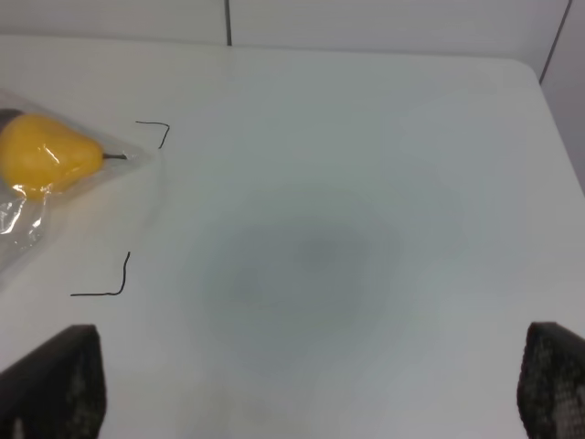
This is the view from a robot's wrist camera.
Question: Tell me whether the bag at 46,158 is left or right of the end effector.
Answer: left

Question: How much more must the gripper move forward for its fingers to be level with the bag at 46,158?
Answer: 0.390 m

